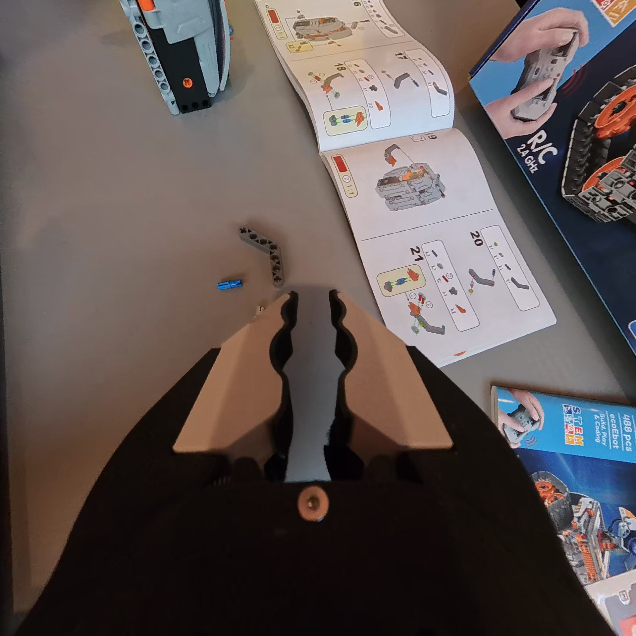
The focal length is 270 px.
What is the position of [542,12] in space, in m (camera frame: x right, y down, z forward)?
(0.150, -0.205, 0.179)

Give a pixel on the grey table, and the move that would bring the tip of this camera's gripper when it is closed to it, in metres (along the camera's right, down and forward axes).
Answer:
[120, 206], offset (-0.138, -0.066, 0.036)

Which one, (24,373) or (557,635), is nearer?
(557,635)

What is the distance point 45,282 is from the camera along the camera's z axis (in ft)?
0.56

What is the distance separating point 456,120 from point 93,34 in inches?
12.56

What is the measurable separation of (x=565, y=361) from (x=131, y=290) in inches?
12.01

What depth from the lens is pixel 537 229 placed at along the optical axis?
218 mm

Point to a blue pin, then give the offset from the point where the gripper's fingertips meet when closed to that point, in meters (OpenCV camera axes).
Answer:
[230,284], offset (-0.057, -0.009, 0.024)

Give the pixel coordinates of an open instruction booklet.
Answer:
(413, 192)

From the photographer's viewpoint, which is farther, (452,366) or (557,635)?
(452,366)

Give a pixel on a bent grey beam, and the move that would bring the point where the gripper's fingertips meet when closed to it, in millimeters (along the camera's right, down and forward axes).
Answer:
(274, 251), offset (-28, -33, 31)

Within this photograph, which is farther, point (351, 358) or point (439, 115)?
point (439, 115)

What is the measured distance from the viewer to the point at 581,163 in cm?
17.6

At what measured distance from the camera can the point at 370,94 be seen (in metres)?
0.21

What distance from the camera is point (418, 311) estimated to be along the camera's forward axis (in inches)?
7.47

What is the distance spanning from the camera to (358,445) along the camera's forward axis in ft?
0.24

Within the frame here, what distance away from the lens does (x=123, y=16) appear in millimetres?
232

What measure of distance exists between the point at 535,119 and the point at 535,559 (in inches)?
10.33

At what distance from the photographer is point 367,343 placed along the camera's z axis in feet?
0.32

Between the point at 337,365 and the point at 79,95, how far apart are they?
0.29m

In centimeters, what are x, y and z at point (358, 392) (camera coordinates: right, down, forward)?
(1.2, 2.2, 7.8)
